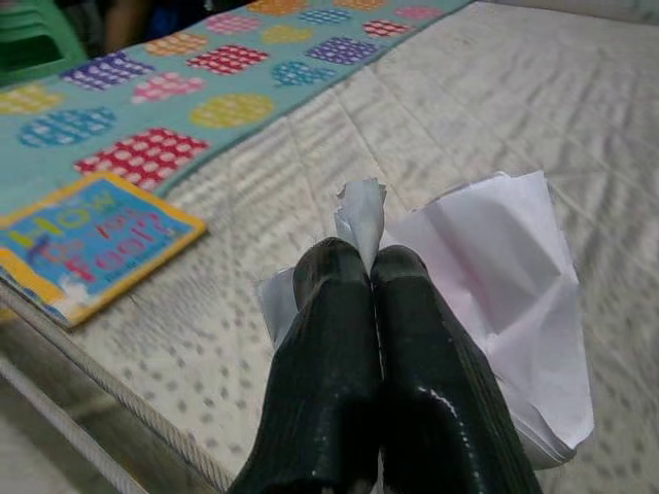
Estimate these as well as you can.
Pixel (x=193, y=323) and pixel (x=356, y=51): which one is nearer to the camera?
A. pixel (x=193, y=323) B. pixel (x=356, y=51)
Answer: A
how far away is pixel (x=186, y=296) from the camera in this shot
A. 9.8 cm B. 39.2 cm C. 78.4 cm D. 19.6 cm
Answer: B
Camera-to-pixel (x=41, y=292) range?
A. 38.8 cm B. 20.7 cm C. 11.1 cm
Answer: A
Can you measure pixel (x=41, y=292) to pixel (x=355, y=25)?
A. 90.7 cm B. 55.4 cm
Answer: A
